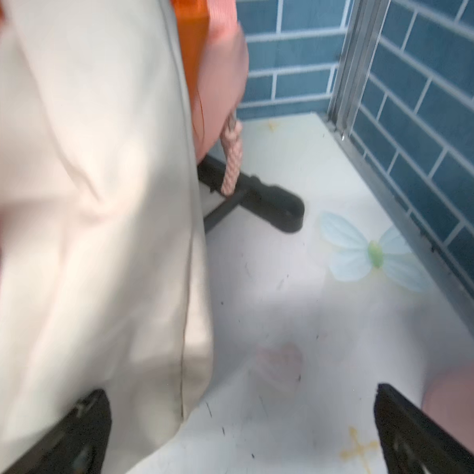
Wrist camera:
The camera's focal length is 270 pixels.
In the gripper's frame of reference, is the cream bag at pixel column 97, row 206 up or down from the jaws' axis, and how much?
The gripper should go 62 millimetres up.
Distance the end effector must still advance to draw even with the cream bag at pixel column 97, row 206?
The cream bag at pixel column 97, row 206 is 12 millimetres ahead.
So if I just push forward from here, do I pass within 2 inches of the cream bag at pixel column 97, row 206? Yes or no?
no
